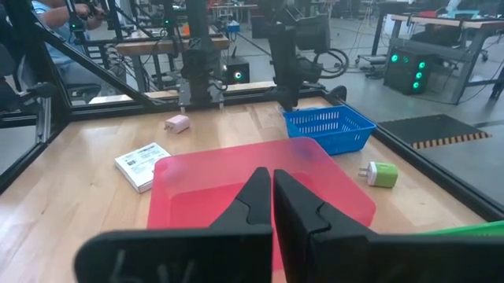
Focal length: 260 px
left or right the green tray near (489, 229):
right
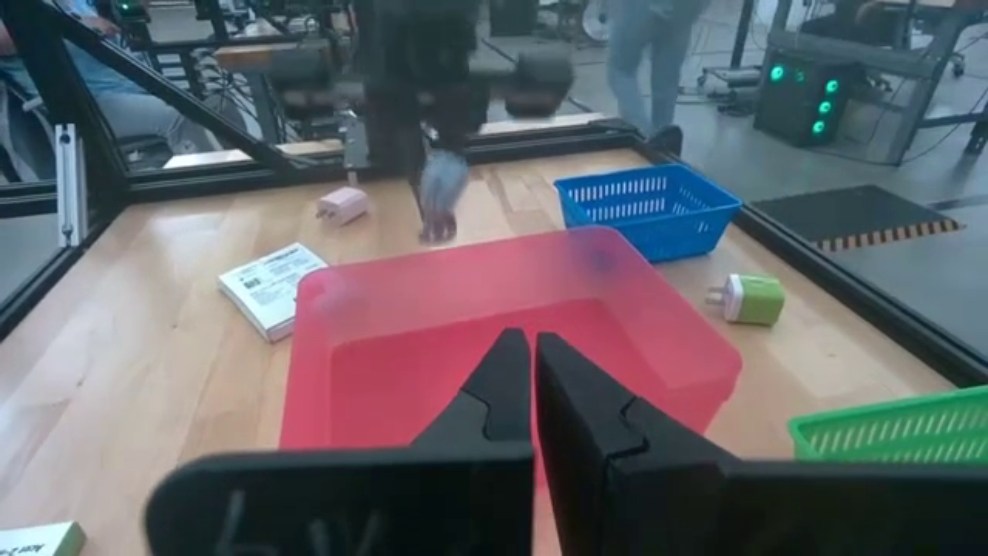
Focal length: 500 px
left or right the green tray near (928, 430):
right
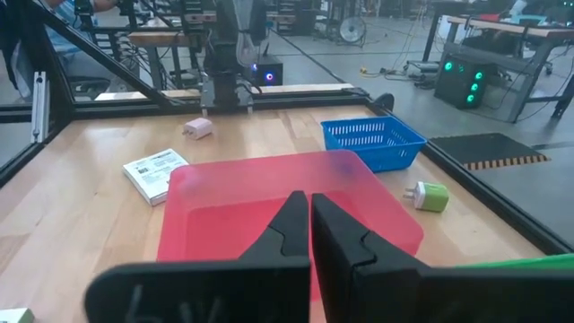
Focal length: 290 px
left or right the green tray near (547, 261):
right
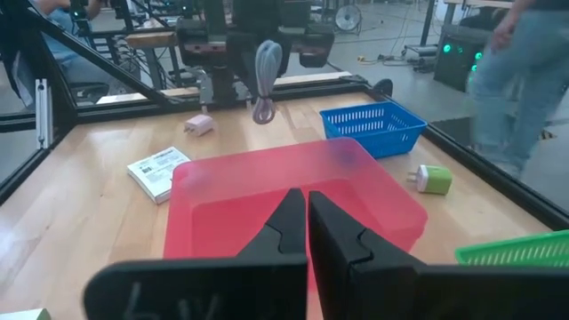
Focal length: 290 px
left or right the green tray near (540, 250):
right
